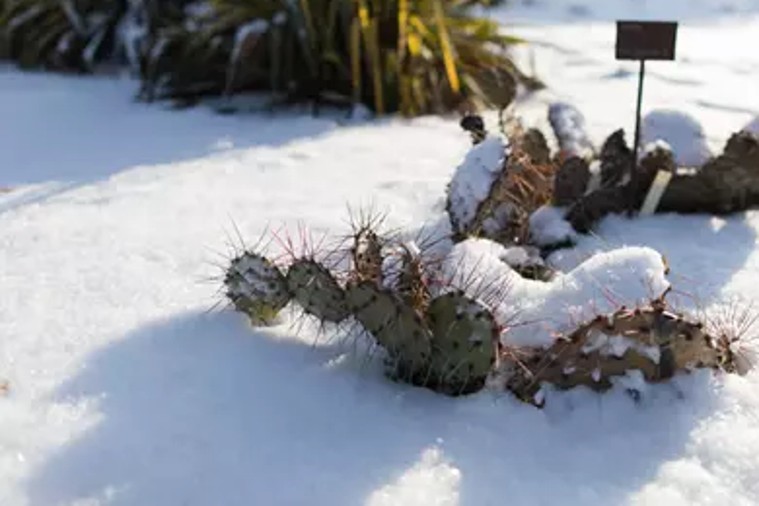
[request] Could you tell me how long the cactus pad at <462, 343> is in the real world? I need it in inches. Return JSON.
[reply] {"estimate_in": 4.2}
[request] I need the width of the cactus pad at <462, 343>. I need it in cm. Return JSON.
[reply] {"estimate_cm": 6.7}
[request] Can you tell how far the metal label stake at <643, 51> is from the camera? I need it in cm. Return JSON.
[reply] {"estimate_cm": 150.0}
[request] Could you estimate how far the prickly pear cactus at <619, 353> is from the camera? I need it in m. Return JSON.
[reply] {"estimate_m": 1.024}
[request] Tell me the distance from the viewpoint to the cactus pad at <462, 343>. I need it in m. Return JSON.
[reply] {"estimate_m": 1.013}
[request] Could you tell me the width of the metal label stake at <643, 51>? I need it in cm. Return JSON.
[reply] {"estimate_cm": 9.0}
